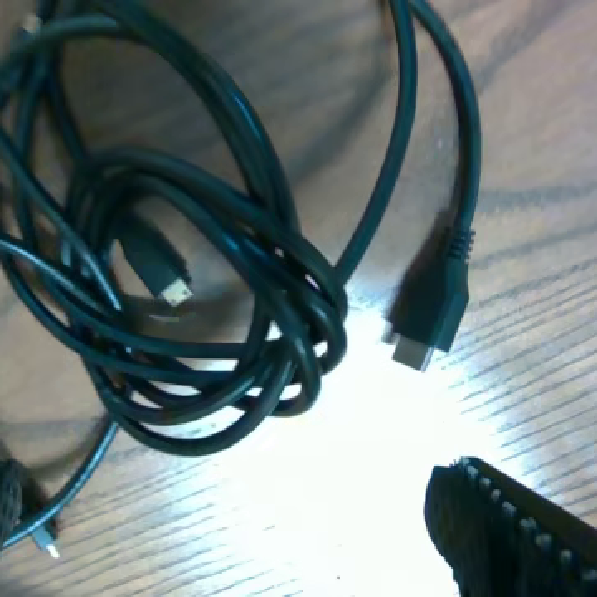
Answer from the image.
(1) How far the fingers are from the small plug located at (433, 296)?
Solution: 12.3 cm
